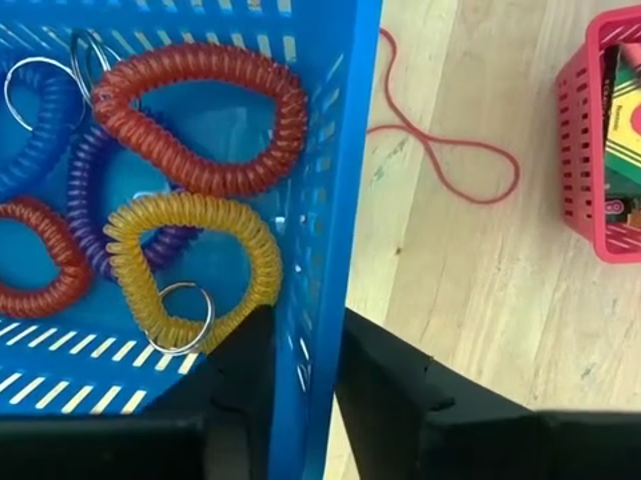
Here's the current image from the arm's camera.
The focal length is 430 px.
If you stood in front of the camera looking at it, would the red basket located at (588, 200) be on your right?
no
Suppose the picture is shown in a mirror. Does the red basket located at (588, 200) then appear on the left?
yes
